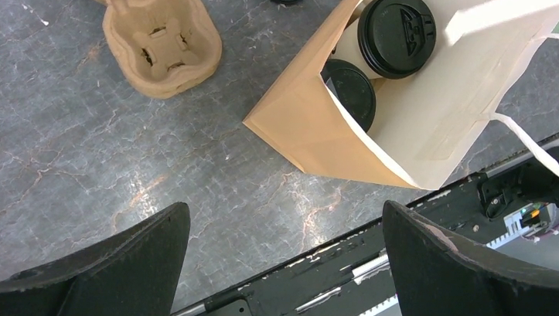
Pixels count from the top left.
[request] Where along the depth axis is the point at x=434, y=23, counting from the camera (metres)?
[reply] 0.354 metres.
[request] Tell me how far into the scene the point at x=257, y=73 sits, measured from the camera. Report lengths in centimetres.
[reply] 45.1 centimetres.
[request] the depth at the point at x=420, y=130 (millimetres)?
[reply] 278 millimetres.
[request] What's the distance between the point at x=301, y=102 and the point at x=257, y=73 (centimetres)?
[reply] 23.3 centimetres.
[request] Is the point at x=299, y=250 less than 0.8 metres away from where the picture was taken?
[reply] Yes.
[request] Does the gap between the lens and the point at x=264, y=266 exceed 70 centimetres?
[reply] No.
